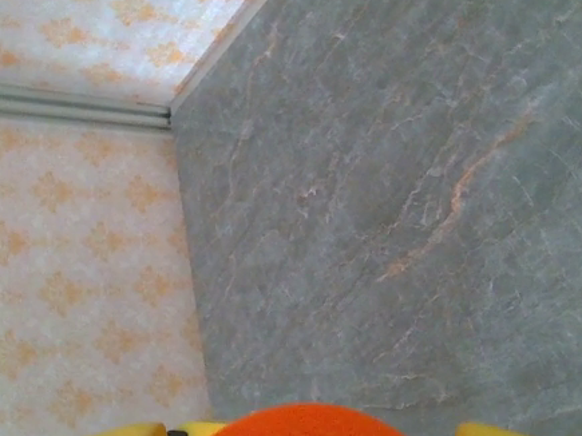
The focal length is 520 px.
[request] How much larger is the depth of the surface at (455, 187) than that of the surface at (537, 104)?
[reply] 4.9 centimetres
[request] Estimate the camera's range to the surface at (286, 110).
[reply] 53.2 centimetres
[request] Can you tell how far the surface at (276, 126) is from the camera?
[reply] 54.6 centimetres
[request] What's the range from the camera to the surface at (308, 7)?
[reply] 50.2 centimetres
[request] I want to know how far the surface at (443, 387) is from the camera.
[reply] 36.5 centimetres
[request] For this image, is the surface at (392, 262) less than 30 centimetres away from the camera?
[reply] No
